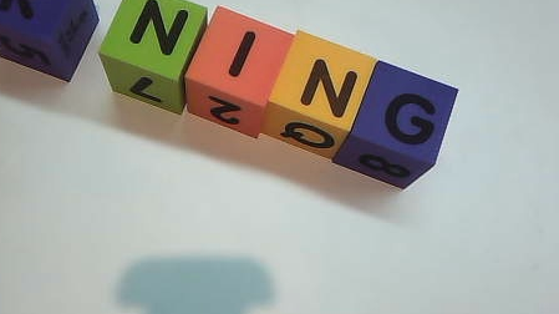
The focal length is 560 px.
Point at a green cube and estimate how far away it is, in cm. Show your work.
Position in the image: (158, 28)
Opposite edges: (108, 31), (190, 59)
Size in the image = √((190 − 108)² + (59 − 31)²) = 87 px
Actual size ≈ 5.1 cm
Distance = focal length × actual size / size in the image = 560 × 5.1 / 87 = 32.8 cm
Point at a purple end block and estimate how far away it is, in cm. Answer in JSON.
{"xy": [34, 10], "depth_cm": 33.6}
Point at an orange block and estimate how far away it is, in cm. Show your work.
Position in the image: (240, 52)
Opposite edges: (215, 122), (255, 20)
Size in the image = √((255 − 215)² + (122 − 20)²) = 110 px
Actual size ≈ 6.9 cm
Distance = focal length × actual size / size in the image = 560 × 6.9 / 110 = 35.1 cm
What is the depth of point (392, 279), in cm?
35.8
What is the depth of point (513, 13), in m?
0.410
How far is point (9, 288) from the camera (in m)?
0.346
